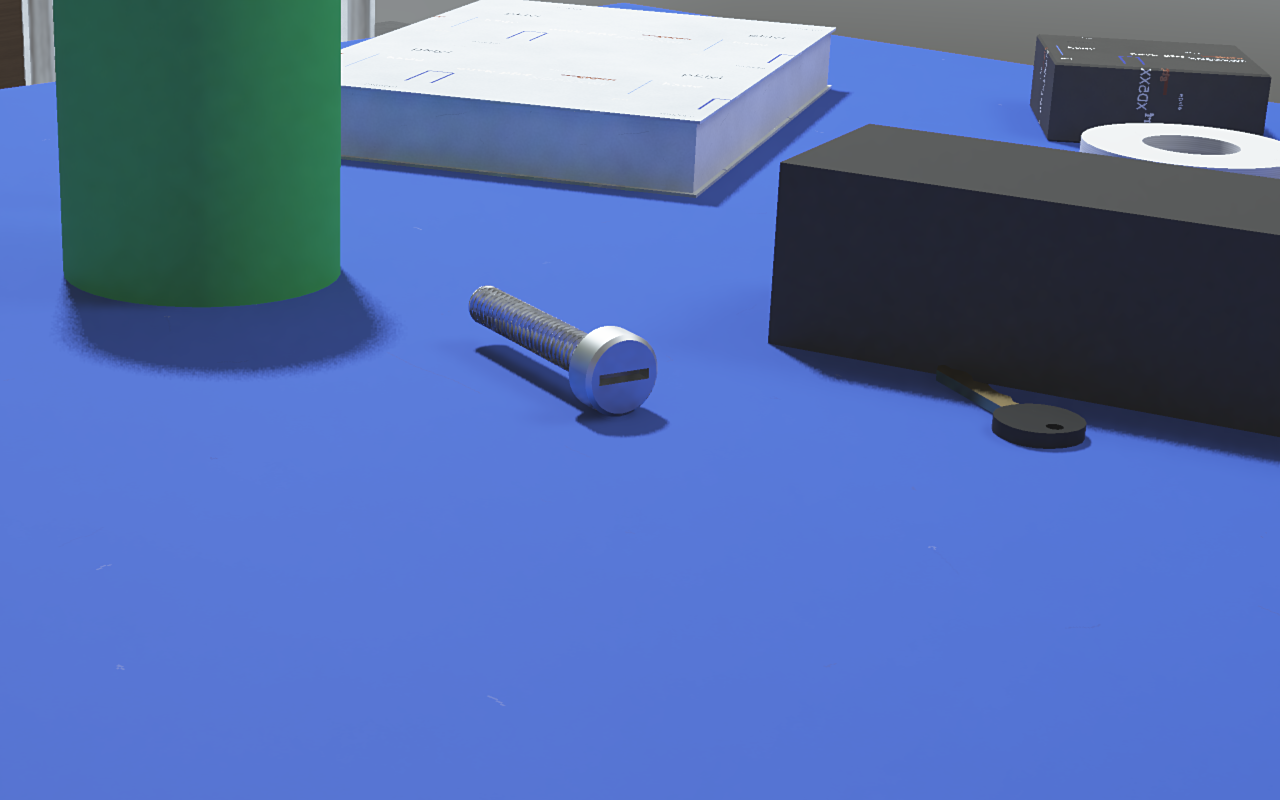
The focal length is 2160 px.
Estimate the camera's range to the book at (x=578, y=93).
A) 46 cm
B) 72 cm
B
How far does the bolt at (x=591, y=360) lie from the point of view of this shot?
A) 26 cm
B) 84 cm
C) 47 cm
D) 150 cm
C
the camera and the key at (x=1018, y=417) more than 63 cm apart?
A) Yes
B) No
B
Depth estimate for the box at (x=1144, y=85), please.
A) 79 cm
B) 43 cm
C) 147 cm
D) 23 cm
A
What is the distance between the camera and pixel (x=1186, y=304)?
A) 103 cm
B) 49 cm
B
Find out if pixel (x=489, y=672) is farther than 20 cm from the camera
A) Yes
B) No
A
